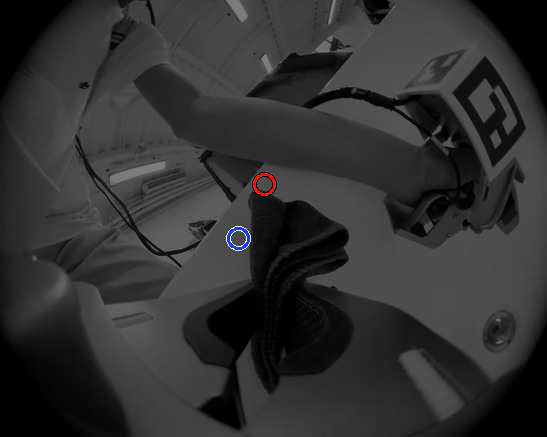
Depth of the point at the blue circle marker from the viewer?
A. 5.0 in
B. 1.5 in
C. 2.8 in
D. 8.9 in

A.

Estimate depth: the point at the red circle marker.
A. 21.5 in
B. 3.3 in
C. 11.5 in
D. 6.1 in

D.

